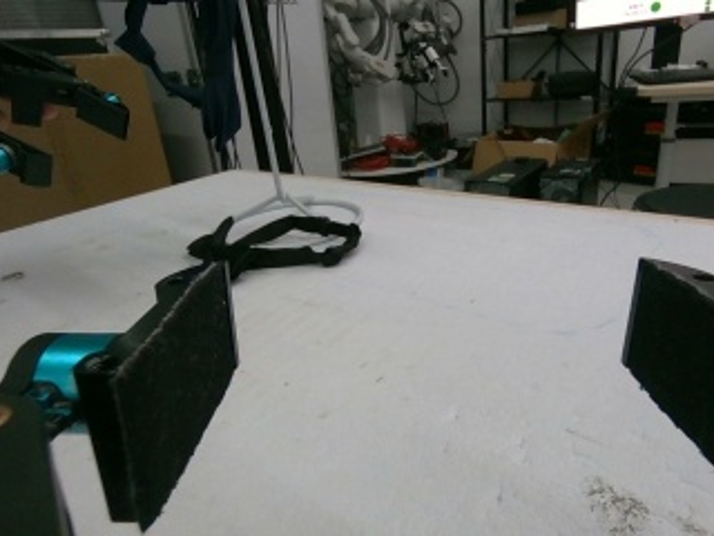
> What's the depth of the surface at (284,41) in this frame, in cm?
approx. 214.7 cm
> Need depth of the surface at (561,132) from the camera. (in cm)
approx. 256.2 cm
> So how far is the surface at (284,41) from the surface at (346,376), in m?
approx. 2.205 m
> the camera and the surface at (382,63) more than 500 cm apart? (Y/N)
N
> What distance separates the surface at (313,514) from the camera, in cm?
approx. 16.5 cm
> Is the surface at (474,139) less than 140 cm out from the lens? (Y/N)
N
